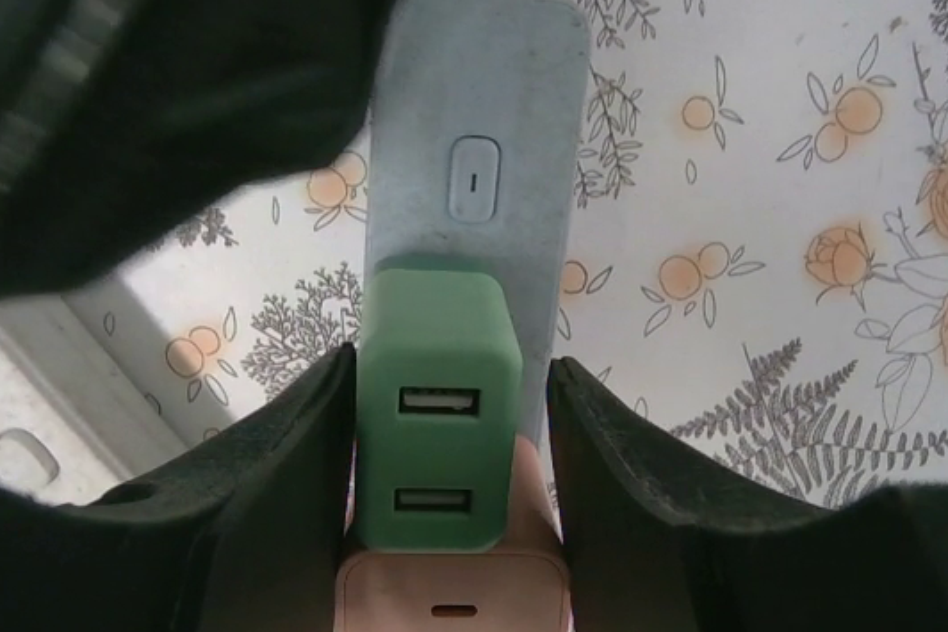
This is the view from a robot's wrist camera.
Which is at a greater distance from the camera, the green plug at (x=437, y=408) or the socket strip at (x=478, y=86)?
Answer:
In this photo, of the green plug at (x=437, y=408) and the socket strip at (x=478, y=86), the more distant one is the socket strip.
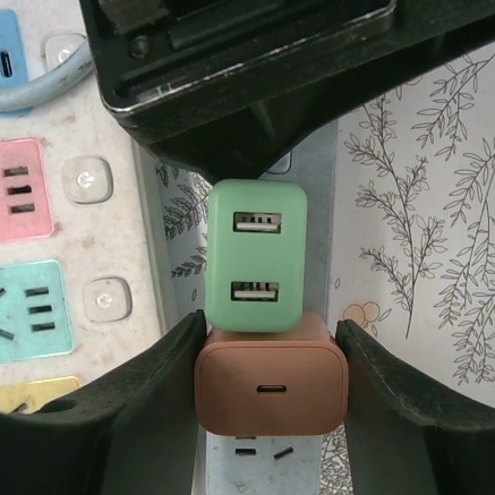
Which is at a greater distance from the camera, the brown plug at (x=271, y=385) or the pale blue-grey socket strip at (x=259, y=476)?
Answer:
In this photo, of the brown plug at (x=271, y=385) and the pale blue-grey socket strip at (x=259, y=476), the more distant one is the pale blue-grey socket strip.
